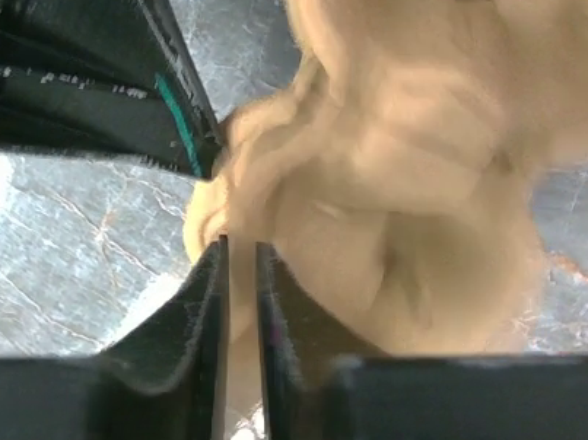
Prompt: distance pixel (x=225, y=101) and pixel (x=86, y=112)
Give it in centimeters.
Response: Estimated: 11 cm.

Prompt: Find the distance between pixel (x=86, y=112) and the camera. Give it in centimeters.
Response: Roughly 15 cm.

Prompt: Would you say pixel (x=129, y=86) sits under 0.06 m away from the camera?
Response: no

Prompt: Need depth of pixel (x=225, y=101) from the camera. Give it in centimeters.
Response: I'd estimate 25 cm.

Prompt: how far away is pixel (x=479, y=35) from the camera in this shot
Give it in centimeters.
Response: Depth: 17 cm.

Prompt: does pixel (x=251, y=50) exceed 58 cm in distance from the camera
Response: no

